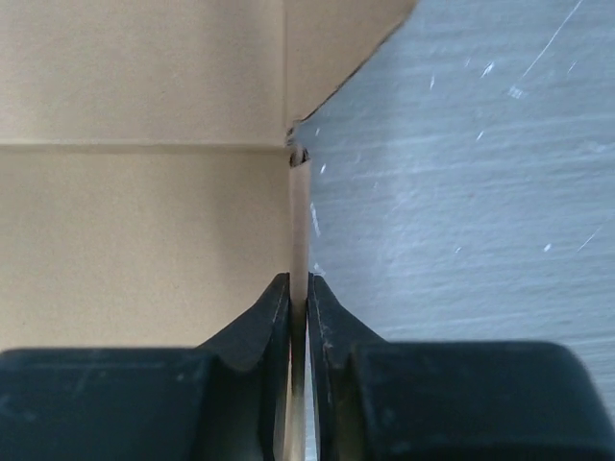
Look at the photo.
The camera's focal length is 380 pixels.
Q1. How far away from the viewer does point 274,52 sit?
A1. ~16.4 centimeters.

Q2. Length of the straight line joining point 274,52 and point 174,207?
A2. ~8.4 centimeters.

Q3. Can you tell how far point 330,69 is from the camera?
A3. ~16.7 centimeters.

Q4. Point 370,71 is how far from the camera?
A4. ~16.9 centimeters.

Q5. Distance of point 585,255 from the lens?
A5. ~19.8 centimeters.

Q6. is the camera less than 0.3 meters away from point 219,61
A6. Yep.

